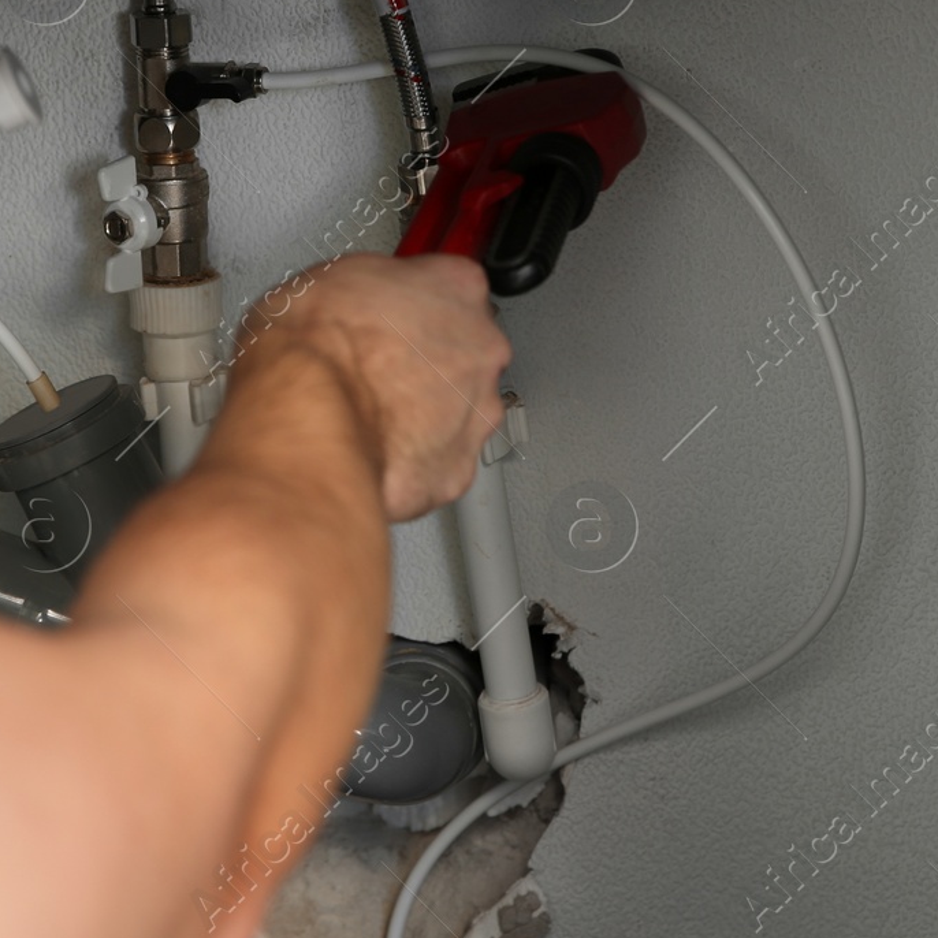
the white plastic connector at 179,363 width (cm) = 3.4
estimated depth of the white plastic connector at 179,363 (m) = 1.101
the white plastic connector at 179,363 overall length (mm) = 85
